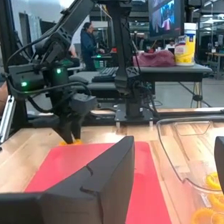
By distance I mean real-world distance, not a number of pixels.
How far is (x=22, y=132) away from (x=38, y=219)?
29.95 inches

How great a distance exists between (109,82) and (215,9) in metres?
4.81

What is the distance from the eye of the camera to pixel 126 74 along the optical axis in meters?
0.70

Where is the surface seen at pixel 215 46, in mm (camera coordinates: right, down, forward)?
(2355, -1496, 4953)

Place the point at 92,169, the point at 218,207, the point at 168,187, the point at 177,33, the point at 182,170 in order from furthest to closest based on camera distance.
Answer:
the point at 177,33 → the point at 182,170 → the point at 168,187 → the point at 218,207 → the point at 92,169

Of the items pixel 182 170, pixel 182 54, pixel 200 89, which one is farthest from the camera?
pixel 200 89

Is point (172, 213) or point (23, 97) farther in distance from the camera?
point (23, 97)

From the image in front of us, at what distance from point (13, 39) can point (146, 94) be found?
42.0 cm

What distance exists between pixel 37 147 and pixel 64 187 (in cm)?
59.8

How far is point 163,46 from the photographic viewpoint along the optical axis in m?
1.30

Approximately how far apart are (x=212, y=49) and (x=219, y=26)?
52.6 centimetres

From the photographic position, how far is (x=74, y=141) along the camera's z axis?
65.1 centimetres

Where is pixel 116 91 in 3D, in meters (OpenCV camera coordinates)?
(0.025, -0.096, 1.090)

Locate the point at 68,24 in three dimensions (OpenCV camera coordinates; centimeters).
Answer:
(-9.9, -20.8, 57.2)

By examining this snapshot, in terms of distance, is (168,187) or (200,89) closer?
(168,187)

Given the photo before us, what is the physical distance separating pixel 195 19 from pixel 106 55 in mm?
2448

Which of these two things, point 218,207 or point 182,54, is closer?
point 218,207

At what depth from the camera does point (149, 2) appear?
133.4cm

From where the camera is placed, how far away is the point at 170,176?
1.494 feet

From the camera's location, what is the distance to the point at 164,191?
414mm

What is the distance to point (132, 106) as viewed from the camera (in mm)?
753

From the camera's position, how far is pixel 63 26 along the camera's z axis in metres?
0.56

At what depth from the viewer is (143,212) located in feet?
1.20
